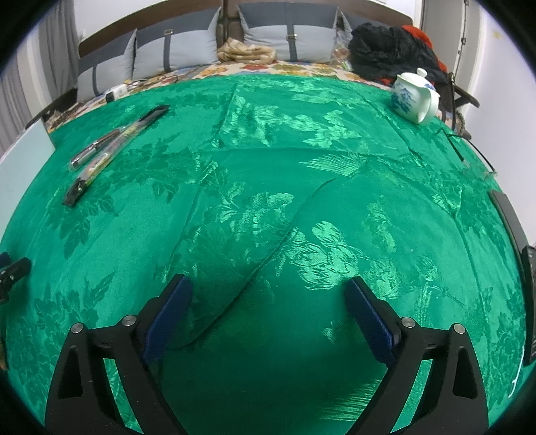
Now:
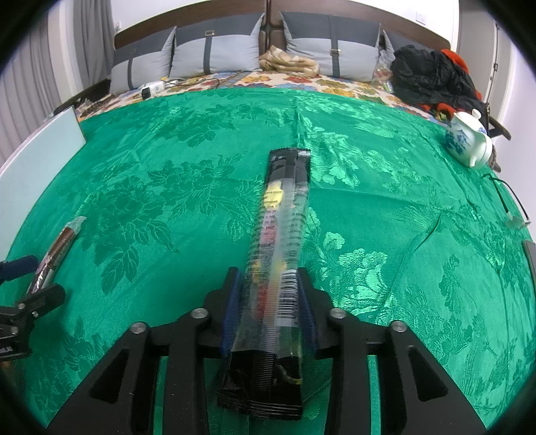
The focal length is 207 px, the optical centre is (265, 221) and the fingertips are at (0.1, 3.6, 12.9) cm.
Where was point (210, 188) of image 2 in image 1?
[147, 164]
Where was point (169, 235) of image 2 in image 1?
[112, 204]
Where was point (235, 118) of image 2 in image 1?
[178, 107]
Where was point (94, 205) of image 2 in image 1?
[61, 196]
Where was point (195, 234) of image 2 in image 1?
[130, 200]
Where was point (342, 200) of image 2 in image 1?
[256, 155]
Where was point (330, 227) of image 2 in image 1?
[238, 177]
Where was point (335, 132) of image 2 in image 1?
[266, 105]
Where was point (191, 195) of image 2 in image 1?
[132, 172]
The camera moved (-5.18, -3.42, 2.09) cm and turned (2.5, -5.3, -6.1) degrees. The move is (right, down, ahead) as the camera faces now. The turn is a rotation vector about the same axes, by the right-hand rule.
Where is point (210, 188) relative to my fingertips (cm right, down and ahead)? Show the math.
In image 1: (147, 164)
Lens distortion: too large to triangulate
Depth by eye ≈ 18.2 cm
Right of the camera = (x - centre x) · depth / focal length = (210 - 265) · 18.2 / 207 = -4.8 cm
Down from the camera = (y - centre y) · depth / focal length = (188 - 221) · 18.2 / 207 = -2.9 cm
From the fingertips = (right, down, depth) - fingertips = (-4.8, -2.9, 18.2) - (0.1, 3.6, 12.9) = (-4.9, -6.5, 5.3) cm
Between the fingers? no
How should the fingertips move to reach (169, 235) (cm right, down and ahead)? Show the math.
In image 1: (112, 204)
Lens distortion: too large to triangulate
Depth by eye ≈ 14.9 cm
Right of the camera ≈ -7.5 cm
Down from the camera ≈ 1.1 cm
From the fingertips = (right, down, depth) - fingertips = (-7.5, 1.1, 14.9) - (0.1, 3.6, 12.9) = (-7.6, -2.5, 2.0) cm
Between the fingers? no
